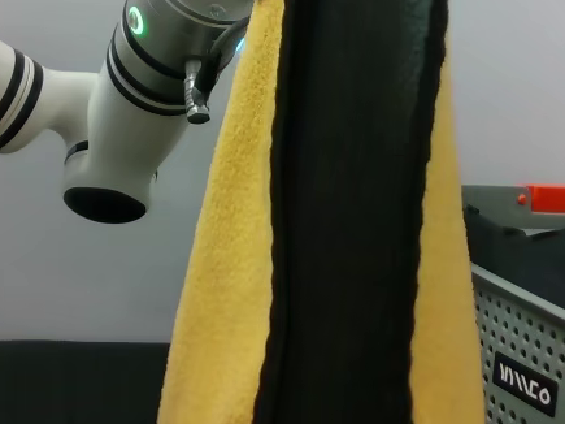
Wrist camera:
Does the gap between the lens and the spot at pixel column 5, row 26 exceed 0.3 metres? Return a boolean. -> true
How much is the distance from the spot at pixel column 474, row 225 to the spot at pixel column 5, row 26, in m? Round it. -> Looks like 0.41 metres.
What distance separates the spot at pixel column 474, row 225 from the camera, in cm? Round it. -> Estimated at 54 centimetres.
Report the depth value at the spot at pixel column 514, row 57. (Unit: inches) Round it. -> It's about 29 inches away.
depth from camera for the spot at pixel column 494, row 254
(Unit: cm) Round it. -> 53 centimetres from the camera.
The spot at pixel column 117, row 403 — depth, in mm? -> Looks like 615 millimetres.
